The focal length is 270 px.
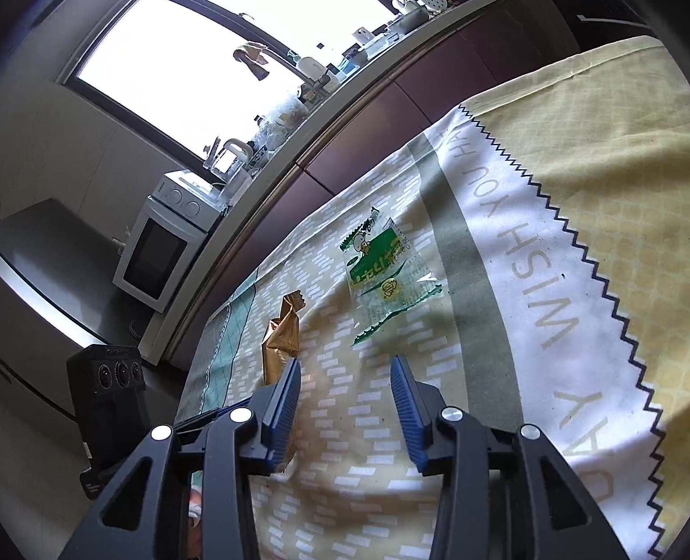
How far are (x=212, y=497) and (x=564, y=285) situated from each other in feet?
0.457

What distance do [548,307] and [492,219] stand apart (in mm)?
64

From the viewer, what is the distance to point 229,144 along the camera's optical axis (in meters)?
0.904

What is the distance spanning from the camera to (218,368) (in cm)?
32.8

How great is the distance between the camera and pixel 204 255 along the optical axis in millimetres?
619

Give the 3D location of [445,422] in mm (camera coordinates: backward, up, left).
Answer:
(-71, -43, -31)

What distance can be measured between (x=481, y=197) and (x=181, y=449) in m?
0.193

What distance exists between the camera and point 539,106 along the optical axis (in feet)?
0.472

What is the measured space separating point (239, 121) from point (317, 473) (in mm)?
1333

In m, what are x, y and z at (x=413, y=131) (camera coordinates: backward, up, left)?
(-0.622, 0.392, -0.177)

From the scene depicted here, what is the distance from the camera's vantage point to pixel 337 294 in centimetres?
19.6

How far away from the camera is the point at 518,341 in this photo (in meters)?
0.092

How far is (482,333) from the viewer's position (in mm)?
108

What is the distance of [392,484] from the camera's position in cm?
9.0

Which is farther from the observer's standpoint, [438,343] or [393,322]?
[393,322]

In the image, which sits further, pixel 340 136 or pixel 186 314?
pixel 186 314

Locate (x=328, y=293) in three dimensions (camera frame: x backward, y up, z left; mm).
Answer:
(-204, -10, 12)

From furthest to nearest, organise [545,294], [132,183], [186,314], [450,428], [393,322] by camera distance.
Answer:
[132,183] > [186,314] > [393,322] > [545,294] > [450,428]

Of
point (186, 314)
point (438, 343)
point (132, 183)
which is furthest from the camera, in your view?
point (132, 183)

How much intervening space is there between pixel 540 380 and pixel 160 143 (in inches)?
55.09

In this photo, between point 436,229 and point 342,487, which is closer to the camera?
point 342,487

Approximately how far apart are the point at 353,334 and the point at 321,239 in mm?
147

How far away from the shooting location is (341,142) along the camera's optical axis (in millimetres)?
596
